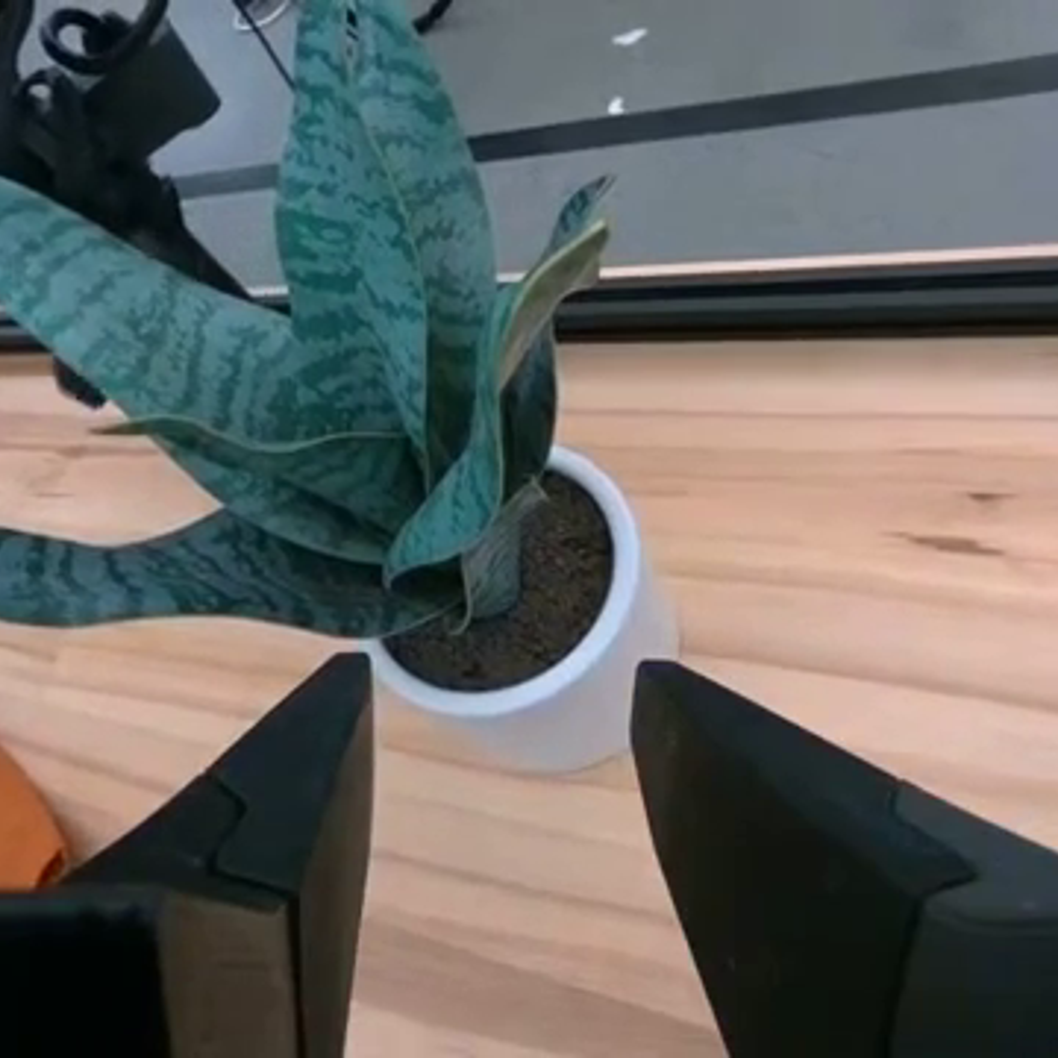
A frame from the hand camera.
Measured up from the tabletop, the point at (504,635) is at 7.2 centimetres.
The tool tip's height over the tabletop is 23.1 centimetres.
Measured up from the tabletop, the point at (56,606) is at 19.6 centimetres.
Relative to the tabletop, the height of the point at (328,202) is 20.4 centimetres.
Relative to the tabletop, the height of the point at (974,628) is 0.0 centimetres.
